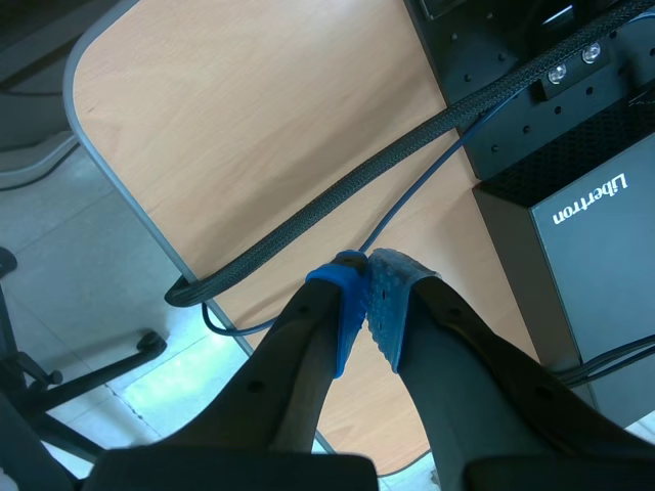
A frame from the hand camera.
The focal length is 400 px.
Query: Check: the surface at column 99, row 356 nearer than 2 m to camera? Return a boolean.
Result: true
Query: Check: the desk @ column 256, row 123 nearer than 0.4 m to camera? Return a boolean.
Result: true
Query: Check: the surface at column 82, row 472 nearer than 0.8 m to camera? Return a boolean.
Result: false
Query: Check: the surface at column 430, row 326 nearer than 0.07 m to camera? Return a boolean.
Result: false
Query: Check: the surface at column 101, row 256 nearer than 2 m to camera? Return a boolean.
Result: true
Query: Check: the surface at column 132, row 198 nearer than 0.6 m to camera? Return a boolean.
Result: true
